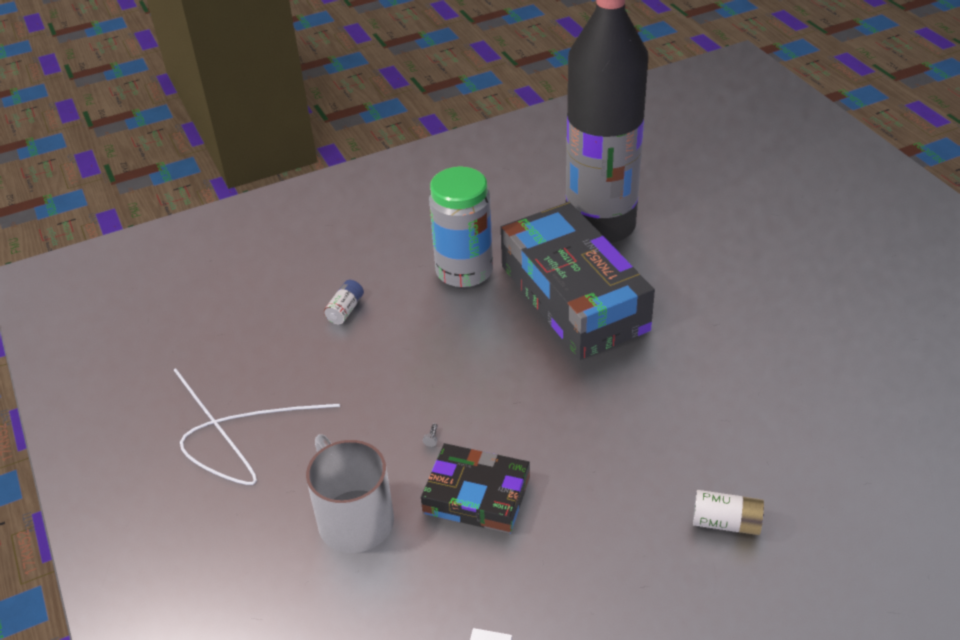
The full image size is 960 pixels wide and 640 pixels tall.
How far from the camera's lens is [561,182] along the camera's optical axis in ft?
4.63

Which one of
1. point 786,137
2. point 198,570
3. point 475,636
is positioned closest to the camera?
point 475,636

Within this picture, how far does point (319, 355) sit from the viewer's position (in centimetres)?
119.9

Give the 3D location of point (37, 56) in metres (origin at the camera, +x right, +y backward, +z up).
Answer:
(-1.421, -3.479, 0.846)

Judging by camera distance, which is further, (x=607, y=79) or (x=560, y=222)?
(x=560, y=222)

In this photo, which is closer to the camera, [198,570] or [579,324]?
[198,570]

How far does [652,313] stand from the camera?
46.71 inches

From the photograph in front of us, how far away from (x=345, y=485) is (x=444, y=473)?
0.320 ft

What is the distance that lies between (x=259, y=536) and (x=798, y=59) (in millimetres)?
2725

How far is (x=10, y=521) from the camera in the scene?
2139mm

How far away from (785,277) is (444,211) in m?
0.41

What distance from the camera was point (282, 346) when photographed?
3.975 feet

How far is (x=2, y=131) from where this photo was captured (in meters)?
3.17

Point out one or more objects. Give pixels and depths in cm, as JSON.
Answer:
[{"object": "jar", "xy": [461, 226], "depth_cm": 120.1}]

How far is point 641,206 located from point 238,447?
0.59 metres

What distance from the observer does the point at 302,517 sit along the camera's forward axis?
3.412 ft

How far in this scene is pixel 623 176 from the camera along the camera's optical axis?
4.116 feet

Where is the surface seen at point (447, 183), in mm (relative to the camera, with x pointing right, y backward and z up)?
(-36, -1201, 151)
